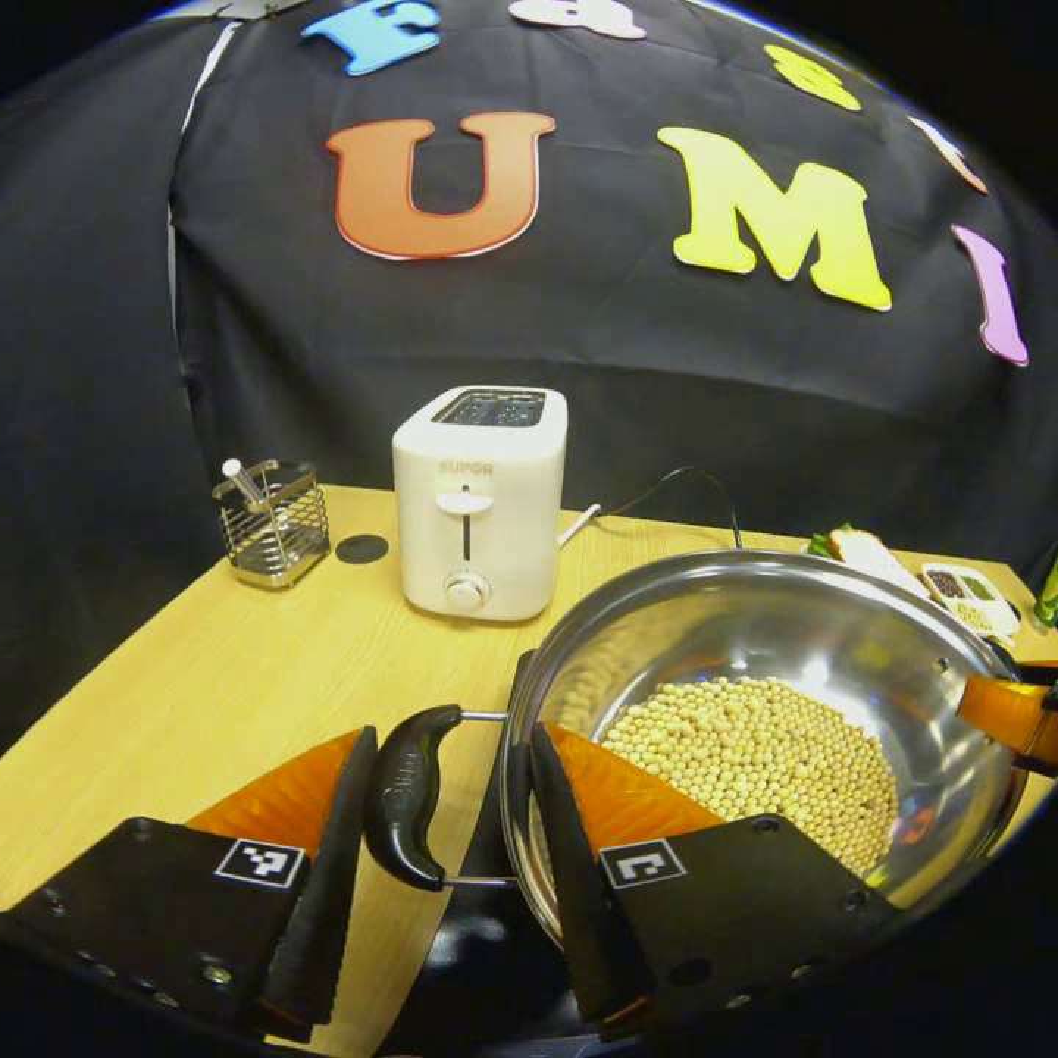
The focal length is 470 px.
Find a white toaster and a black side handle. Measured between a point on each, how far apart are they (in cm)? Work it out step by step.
White toaster: pixel (479, 445), depth ≈ 30.7 cm
Black side handle: pixel (401, 803), depth ≈ 10.8 cm
Offset across the image ≈ 15.2 cm
Depth offset = 30.7 − 10.8 = 19.9 cm
Straight-line distance = √(offset across the image² + depth offset²) = √(15.2² + 19.9²) = 25.0 cm
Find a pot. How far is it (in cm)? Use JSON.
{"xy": [754, 612], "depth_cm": 22.7}
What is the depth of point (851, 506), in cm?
56.8
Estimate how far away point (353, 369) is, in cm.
64.4
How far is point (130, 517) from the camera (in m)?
0.585
